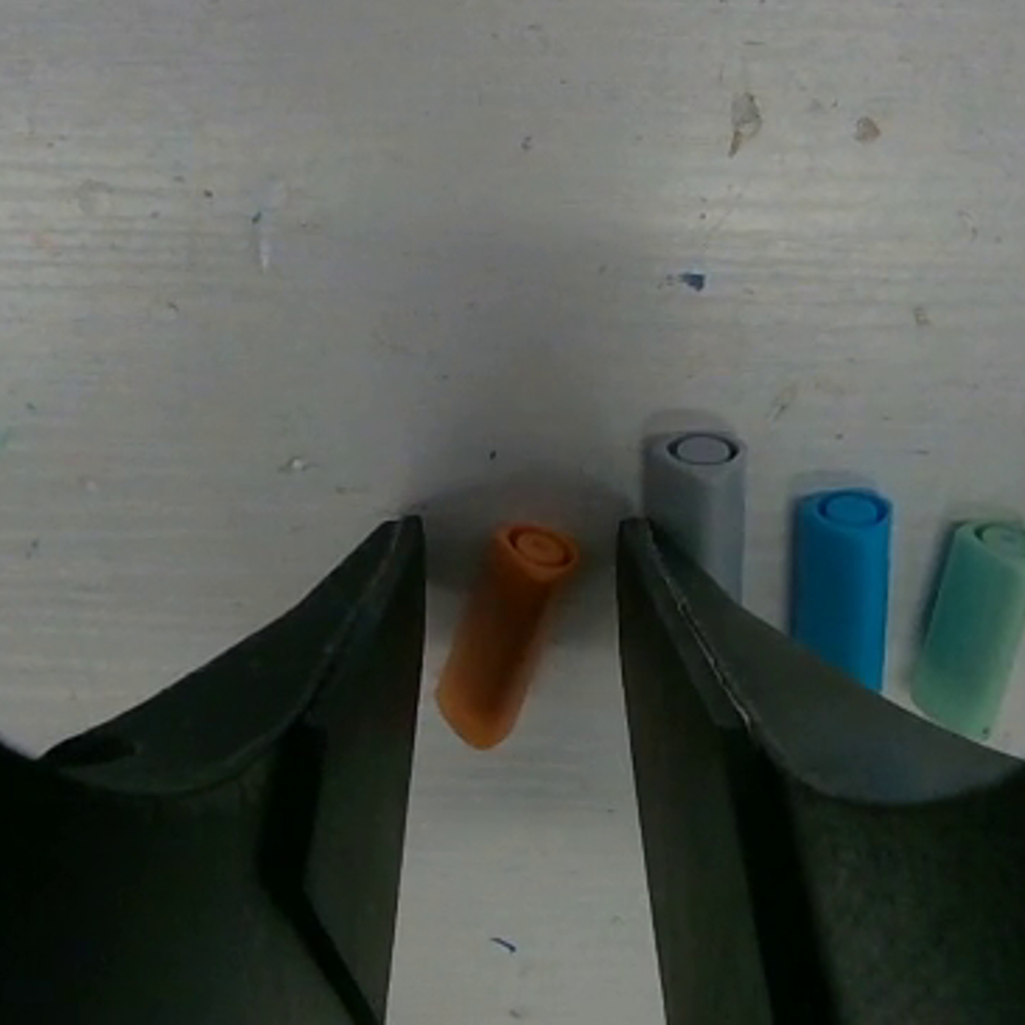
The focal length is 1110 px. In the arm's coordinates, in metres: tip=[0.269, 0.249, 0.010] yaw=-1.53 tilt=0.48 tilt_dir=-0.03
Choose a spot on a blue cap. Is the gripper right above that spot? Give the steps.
Blue cap: at (838, 527)
Where the gripper would land: (518, 502)
Offset right in the picture ≈ 0.042 m
Offset up in the picture ≈ -0.002 m
Picture right, in the arm's axes = (cos(yaw), sin(yaw)) = (cos(-1.53), sin(-1.53)) = (0.041, -0.999)
Picture up, in the arm's axes = (-sin(yaw), cos(yaw)) = (0.999, 0.041)
Move = offset right × picture right + offset up × picture up = 0.042 × (0.041, -0.999) + (-0.002) × (0.999, 0.041) = (0.000, -0.042) m
New position = tip + move = (0.269, 0.249) + (0.000, -0.042) = (0.269, 0.207) m
Length of the move = √(0.000² + (-0.042)²) = 0.042 m
Lined up (within 0.02 m)? 0.042 ≥ 0.02, so no
